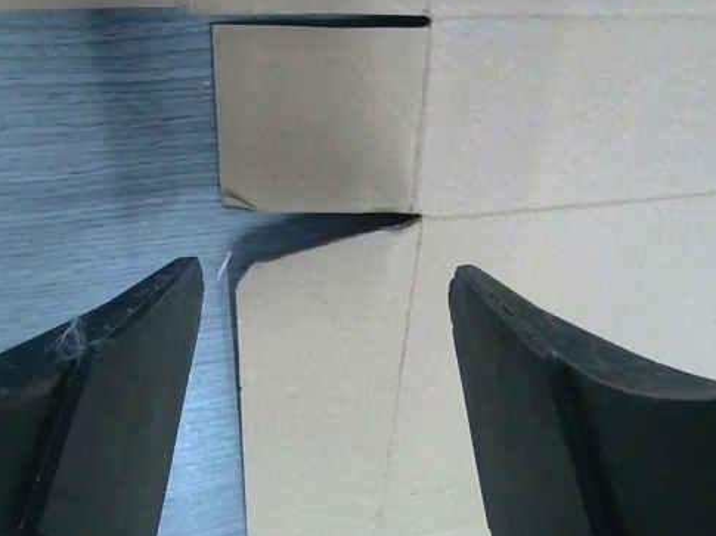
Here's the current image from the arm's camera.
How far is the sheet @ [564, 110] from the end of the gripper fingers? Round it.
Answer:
about 0.11 m
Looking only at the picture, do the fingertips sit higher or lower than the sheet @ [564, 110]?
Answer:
lower
